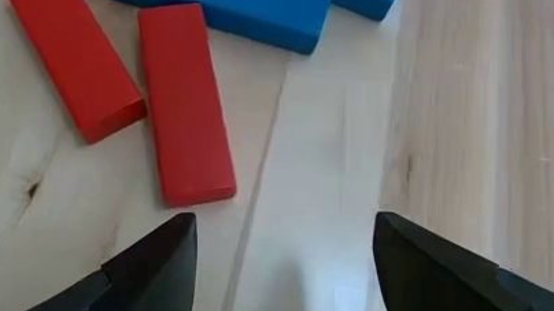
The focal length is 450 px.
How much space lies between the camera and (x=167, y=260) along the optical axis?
0.253 feet

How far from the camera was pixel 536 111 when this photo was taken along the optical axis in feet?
0.62

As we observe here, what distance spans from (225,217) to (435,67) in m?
0.11

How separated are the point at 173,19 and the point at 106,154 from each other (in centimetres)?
5.6

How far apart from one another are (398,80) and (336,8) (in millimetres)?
41

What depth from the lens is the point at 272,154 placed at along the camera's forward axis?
166 millimetres

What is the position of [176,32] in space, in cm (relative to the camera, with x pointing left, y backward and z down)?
(3.8, -16.3, -4.6)

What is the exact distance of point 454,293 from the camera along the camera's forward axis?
73 mm

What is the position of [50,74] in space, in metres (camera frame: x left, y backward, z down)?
(0.081, -0.152, -0.029)

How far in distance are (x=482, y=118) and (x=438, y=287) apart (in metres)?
0.13

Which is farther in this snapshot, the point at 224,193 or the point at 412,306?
the point at 224,193

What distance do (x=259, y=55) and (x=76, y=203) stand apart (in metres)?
0.09

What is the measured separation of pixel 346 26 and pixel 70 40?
0.365ft

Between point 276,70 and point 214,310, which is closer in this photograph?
point 214,310

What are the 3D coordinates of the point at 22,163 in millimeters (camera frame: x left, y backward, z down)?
(91, -151, 3)

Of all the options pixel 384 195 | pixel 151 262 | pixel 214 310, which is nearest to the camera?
pixel 151 262

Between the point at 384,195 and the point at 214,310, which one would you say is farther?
the point at 384,195

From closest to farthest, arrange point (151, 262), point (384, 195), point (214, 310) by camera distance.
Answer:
point (151, 262) < point (214, 310) < point (384, 195)

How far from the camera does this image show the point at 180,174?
14.5 centimetres

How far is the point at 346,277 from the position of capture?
154mm

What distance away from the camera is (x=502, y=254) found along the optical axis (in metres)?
0.17

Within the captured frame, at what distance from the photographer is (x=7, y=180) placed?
0.15 metres

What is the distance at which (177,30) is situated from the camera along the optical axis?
163 mm
